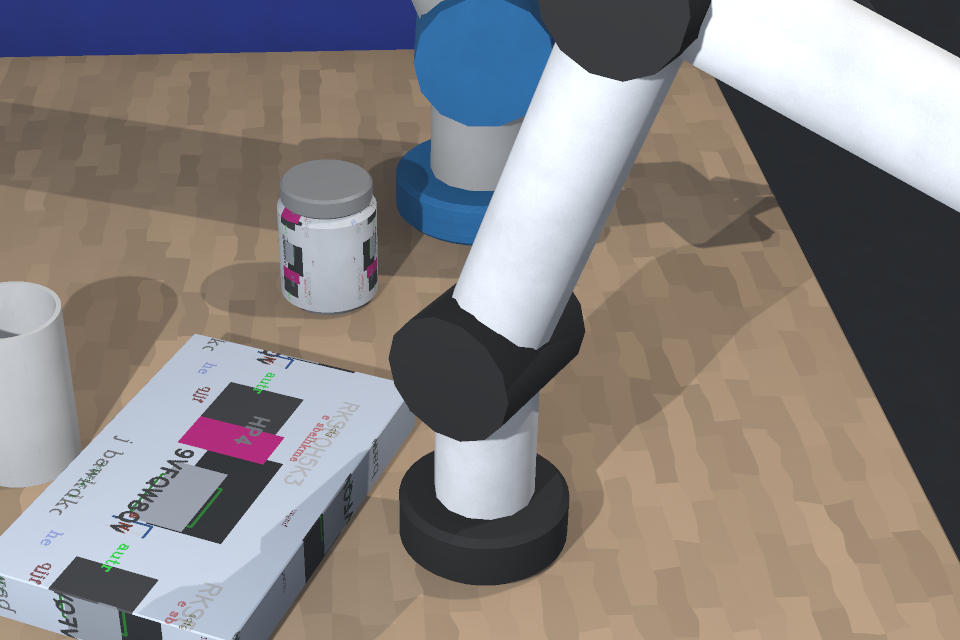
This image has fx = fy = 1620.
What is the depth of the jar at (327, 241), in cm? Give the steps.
Actual span: about 11.1 cm
Edges: (325, 159), (329, 314)
Span in pixels = sqrt((329 - 325)^2 + (314 - 159)^2) = 155 px
Depth = focal length * actual span / span in pixels = 1620 * 11.1 / 155 = 116.0 cm
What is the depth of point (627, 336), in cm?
115.1
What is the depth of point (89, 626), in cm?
87.7
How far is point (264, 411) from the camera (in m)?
1.01
